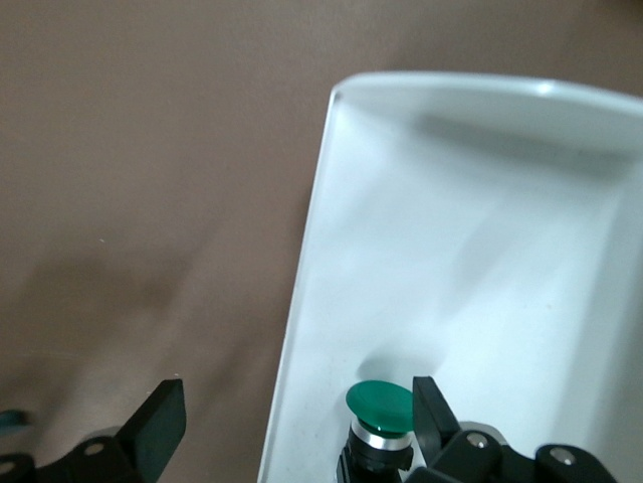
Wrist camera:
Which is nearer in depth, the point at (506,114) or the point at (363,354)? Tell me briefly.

The point at (506,114) is in front.

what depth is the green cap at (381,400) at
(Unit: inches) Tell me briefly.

Roughly 7.1 inches from the viewpoint.

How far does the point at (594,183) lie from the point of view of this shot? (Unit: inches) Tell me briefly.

Maybe 7.6 inches.

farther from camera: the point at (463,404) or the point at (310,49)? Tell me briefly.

The point at (310,49) is deeper.

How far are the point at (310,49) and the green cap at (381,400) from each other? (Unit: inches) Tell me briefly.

Roughly 8.5 inches.

